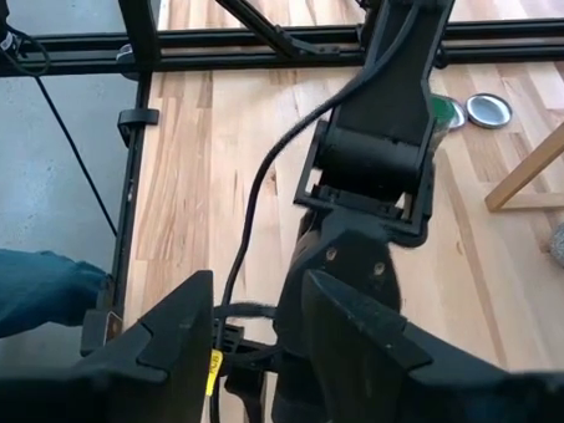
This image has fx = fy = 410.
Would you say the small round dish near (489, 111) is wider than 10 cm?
No
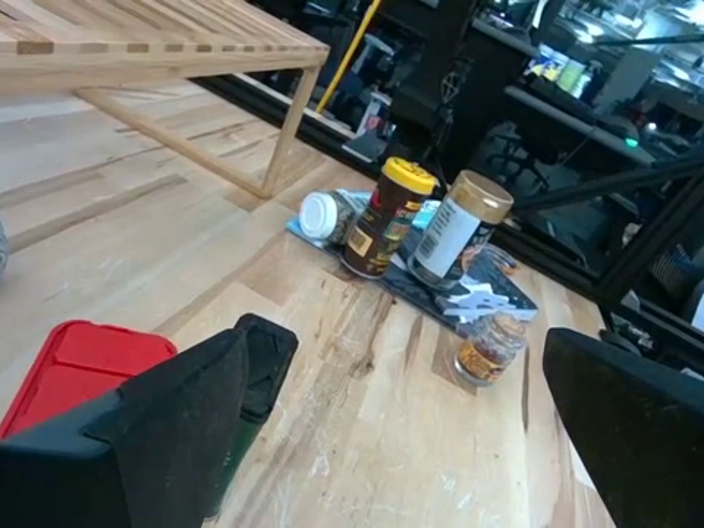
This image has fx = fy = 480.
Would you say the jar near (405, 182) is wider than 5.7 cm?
No
